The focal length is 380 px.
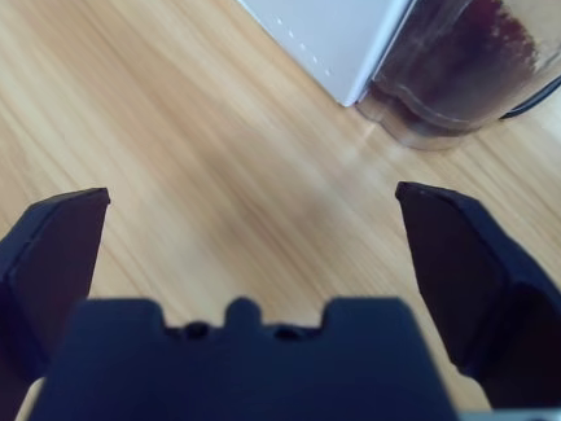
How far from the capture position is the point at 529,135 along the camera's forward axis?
271 mm

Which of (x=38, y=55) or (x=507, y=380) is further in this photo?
(x=38, y=55)

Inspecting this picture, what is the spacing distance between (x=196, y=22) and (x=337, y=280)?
205 millimetres

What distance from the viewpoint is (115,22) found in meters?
0.269

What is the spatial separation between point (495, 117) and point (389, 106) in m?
0.056

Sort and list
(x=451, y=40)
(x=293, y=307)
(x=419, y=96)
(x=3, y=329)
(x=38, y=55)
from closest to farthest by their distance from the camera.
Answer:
(x=3, y=329) < (x=451, y=40) < (x=419, y=96) < (x=293, y=307) < (x=38, y=55)

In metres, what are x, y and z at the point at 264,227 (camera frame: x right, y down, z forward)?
(-0.010, 0.011, 0.247)

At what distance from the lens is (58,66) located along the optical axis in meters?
0.259

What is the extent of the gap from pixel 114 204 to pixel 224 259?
0.268 feet

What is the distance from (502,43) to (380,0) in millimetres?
52

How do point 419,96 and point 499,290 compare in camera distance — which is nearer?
point 499,290

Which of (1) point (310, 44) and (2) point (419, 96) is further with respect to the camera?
(1) point (310, 44)

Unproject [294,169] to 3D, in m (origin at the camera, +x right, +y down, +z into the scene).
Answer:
(0.009, -0.027, 0.256)

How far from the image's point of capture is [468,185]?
26.1 cm

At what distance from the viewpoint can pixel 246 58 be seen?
26.9 cm

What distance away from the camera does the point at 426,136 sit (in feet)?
0.801

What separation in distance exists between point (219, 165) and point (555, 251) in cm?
21.8

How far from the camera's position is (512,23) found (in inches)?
5.88

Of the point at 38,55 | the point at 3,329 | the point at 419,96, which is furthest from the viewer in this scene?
the point at 38,55

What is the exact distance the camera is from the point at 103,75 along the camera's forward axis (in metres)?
0.260

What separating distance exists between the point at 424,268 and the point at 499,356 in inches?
1.14

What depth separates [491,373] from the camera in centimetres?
8.8

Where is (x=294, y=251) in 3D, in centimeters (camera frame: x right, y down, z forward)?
(0.9, 2.6, 24.5)
